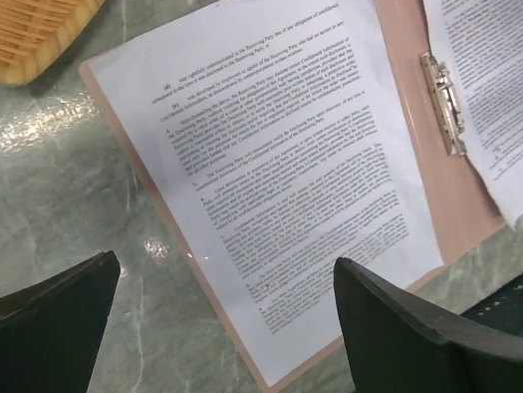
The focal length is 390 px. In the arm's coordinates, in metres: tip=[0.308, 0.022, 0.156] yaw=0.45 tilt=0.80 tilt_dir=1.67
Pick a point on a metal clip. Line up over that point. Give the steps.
Metal clip: at (435, 72)
Where the gripper would land: (165, 214)
Gap right in the image ≈ 0.242 m
Gap up in the image ≈ 0.120 m
Image right, in the arm's axes = (cos(yaw), sin(yaw)) = (cos(0.45), sin(0.45)) = (0.900, 0.435)
Image up, in the arm's axes = (-sin(yaw), cos(yaw)) = (-0.435, 0.900)
Move = gap right * image right + gap up * image up = 0.242 * (0.900, 0.435) + 0.120 * (-0.435, 0.900) = (0.166, 0.213) m
New position = tip + move = (0.308, 0.022) + (0.166, 0.213) = (0.474, 0.235) m
Distance to move = sqrt(0.166^2 + 0.213^2) = 0.270 m
Already lined up (within 0.02 m)? 0.270 >= 0.02, so no
